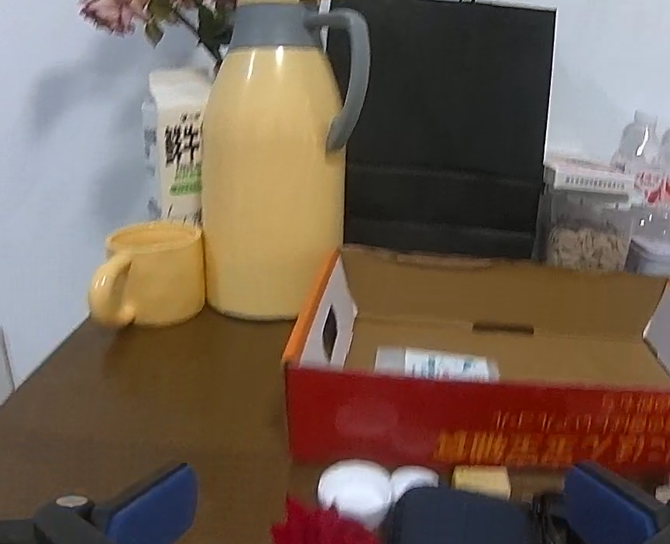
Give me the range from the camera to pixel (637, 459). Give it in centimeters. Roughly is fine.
It's about 31 cm away.
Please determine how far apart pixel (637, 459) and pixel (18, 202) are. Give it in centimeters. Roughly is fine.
It comes to 88 cm.
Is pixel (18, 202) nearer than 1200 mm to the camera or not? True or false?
true
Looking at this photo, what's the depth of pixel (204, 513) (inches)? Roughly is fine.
12 in.
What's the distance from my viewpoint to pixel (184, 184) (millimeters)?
It's 595 mm away.
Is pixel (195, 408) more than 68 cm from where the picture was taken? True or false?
false
